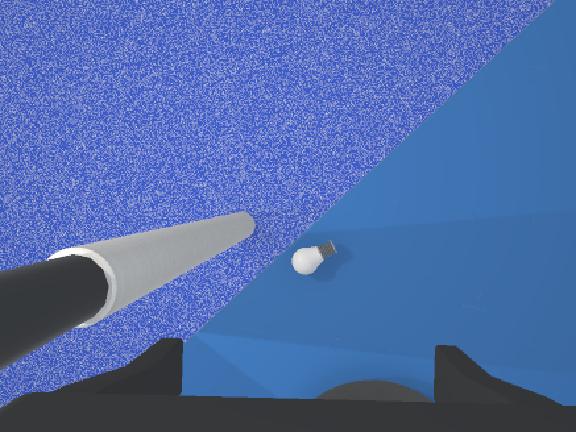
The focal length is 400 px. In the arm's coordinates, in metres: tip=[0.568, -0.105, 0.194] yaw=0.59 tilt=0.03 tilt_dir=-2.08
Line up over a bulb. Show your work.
Bulb: pixel (311, 257)
Spot straight below the gripper: (319, 250)
Error right in the image ≈ -0.008 m
Error up in the image ≈ -0.007 m
Image right, in the arm's axes = (cos(yaw), sin(yaw)) = (cos(0.59), sin(0.59)) = (0.831, 0.556)
Image up, in the arm's axes = (-sin(yaw), cos(yaw)) = (-0.556, 0.831)
Move = error right · image right + error up · image up = -0.008 · (0.831, 0.556) + (-0.007) · (-0.556, 0.831) = (-0.003, -0.010) m
Goal = tip + move = (0.568, -0.105) + (-0.003, -0.010) = (0.565, -0.115) m
Distance to move = √((-0.003)² + (-0.010)²) = 0.010 m
Already lined up (within 0.02 m)? 0.010 < 0.02, so yes
